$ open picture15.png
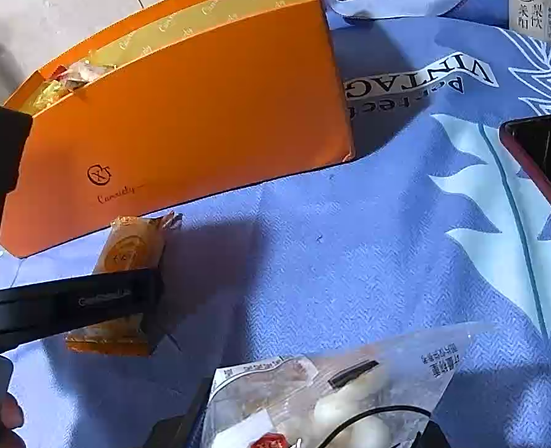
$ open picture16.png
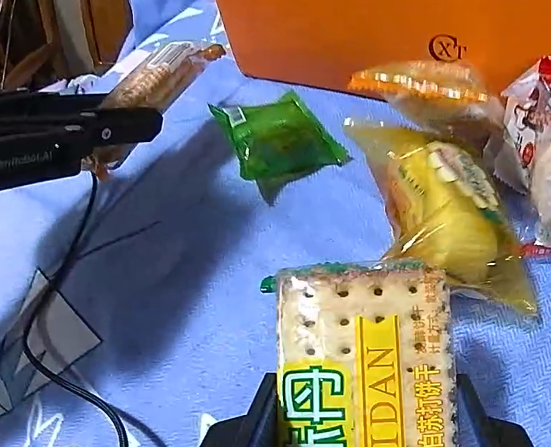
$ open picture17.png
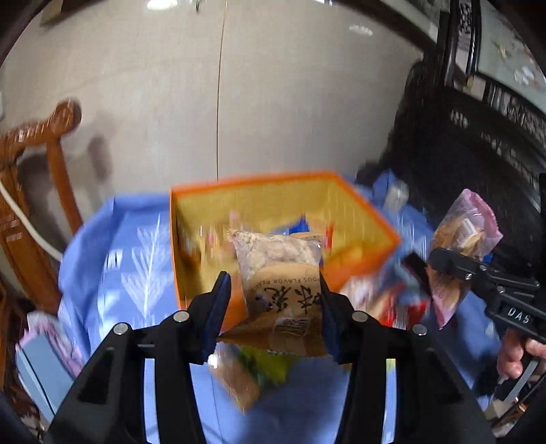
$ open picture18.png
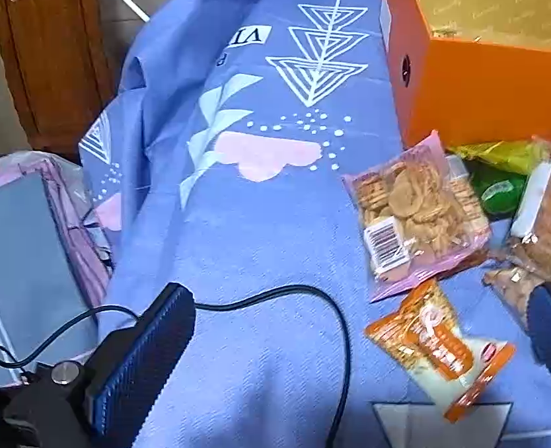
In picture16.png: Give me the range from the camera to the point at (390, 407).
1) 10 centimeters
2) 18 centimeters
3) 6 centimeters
1
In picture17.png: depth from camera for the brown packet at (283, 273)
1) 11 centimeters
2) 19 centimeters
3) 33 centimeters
1
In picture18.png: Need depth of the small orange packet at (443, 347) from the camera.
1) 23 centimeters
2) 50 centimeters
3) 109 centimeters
1
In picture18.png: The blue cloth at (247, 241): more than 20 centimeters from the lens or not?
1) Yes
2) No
1
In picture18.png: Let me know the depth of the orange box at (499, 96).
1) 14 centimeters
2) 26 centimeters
2
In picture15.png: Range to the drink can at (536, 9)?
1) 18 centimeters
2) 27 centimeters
2
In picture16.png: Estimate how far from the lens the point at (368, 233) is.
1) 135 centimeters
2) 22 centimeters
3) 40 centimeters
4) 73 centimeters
2
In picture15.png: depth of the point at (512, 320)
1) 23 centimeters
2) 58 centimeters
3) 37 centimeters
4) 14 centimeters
4
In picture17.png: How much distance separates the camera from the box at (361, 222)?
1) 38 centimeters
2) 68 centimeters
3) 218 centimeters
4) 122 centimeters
1
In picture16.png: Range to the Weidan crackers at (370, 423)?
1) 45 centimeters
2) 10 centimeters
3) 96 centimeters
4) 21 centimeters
2
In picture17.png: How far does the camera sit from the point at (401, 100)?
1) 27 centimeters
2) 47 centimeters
2
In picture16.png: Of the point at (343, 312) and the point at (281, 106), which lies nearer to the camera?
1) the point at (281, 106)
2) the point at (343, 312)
2
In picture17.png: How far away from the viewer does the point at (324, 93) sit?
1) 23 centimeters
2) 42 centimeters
2
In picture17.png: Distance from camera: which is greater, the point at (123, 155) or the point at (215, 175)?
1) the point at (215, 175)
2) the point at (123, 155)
1
